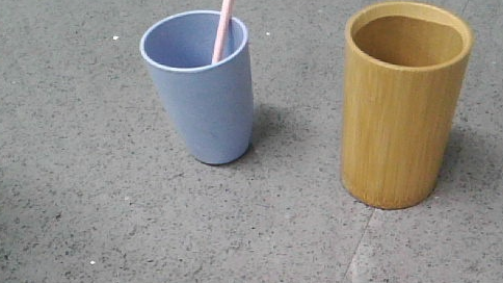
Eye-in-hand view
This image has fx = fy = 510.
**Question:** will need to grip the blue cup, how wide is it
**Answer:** 2.7 in

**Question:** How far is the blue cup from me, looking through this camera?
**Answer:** 14.6 in

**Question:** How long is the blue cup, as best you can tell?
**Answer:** 4.6 in

